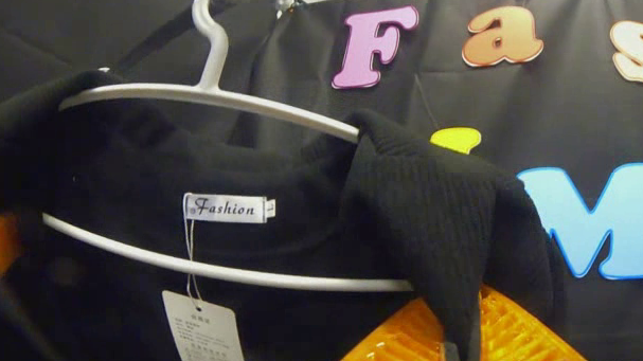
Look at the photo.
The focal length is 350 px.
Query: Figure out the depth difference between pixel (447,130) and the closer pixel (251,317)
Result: about 59.4 cm
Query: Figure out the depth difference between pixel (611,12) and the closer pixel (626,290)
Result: about 8.8 cm
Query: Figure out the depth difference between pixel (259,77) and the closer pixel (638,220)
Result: about 70.0 cm
